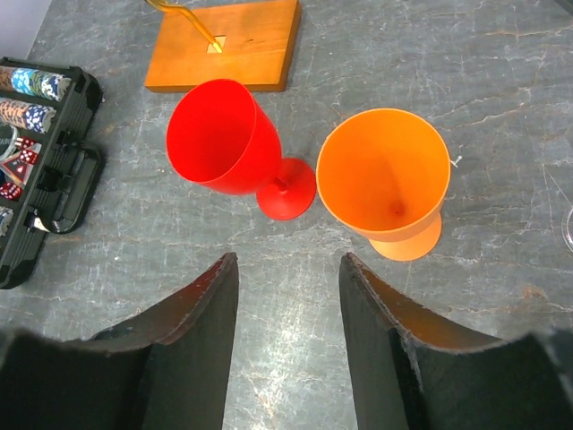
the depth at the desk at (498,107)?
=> Approximately 38.3 centimetres.
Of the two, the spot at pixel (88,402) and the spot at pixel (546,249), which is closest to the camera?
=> The spot at pixel (88,402), it seems.
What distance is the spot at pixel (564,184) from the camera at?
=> That's 34.6 centimetres.
